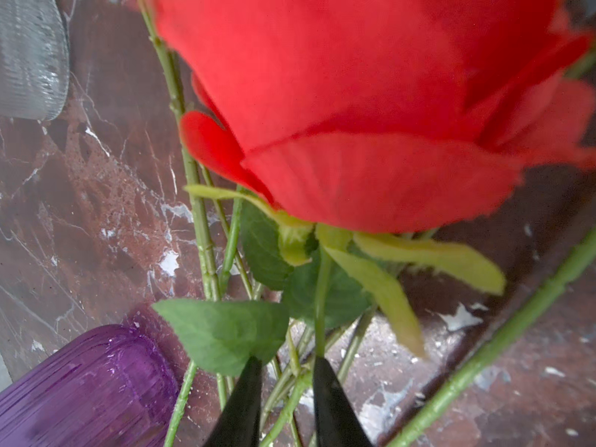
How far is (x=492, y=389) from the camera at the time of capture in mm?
98

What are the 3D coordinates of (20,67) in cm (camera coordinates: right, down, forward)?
(-16.1, -8.5, 13.7)

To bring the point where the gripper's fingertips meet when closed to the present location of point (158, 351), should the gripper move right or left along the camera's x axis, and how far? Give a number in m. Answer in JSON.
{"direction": "left", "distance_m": 0.102}

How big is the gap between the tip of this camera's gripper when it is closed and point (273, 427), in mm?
77

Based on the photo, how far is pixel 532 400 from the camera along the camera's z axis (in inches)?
3.66

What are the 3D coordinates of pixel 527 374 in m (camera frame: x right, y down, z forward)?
(0.080, 0.049, 0.092)

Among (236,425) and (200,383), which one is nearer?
(236,425)

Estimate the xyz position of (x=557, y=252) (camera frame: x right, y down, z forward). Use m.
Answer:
(0.078, 0.008, 0.081)

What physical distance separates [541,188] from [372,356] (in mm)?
84

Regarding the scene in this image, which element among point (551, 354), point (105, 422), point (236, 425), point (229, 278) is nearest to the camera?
point (236, 425)

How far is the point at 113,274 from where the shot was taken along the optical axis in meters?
0.194

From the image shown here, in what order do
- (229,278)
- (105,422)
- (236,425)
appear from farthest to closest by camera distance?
(105,422)
(229,278)
(236,425)

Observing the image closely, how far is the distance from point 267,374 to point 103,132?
176mm

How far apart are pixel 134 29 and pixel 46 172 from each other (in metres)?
0.157

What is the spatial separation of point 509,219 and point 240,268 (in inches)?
4.39

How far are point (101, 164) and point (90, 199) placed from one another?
0.034m

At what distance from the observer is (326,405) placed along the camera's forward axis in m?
0.070

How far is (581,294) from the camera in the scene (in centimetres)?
8.1

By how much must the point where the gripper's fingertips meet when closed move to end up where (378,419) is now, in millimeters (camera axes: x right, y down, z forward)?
(45, 36, 28)

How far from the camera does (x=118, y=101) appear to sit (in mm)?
144

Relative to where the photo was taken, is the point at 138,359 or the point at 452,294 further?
the point at 138,359

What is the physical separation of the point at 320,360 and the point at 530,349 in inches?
2.81

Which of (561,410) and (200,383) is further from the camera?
(200,383)

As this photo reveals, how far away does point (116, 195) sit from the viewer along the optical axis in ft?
0.548

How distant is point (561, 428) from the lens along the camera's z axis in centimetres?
9.2

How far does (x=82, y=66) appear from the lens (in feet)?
0.493

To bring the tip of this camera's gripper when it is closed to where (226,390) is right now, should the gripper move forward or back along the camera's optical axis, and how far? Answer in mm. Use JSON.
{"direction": "forward", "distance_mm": 65}
